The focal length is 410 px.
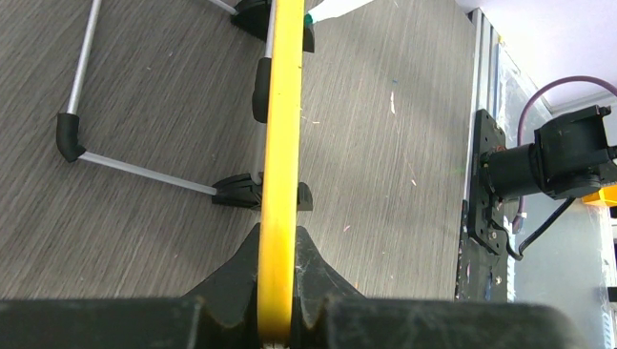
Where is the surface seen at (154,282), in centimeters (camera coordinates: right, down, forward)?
(-9.0, 6.3, 23.3)

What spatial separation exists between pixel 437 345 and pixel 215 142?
10.49 inches

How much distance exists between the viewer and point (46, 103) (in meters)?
0.215

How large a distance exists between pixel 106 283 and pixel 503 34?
2.479ft

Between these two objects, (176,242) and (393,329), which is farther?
(176,242)

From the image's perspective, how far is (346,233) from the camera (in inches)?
14.01

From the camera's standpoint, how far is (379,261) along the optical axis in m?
0.377

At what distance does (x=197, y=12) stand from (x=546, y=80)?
730mm

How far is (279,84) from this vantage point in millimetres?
77

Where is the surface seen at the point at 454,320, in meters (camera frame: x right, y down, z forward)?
(0.012, 0.012, 0.034)

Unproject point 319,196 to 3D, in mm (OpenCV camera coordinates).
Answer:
(9, 19, 344)

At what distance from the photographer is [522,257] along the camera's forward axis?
56.7cm

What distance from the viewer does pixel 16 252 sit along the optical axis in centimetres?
19.0

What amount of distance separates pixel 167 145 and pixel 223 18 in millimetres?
120

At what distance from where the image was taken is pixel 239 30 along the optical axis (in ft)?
1.071

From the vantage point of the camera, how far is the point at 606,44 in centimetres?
71.5

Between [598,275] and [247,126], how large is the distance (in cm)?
80.6

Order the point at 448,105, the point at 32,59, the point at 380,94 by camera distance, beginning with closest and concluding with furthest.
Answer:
1. the point at 32,59
2. the point at 380,94
3. the point at 448,105

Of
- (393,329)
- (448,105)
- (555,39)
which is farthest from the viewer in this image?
(555,39)

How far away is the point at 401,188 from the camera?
0.429 metres

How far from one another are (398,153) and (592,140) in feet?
0.675

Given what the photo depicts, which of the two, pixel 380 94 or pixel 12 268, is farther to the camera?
pixel 380 94

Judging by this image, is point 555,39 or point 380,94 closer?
point 380,94
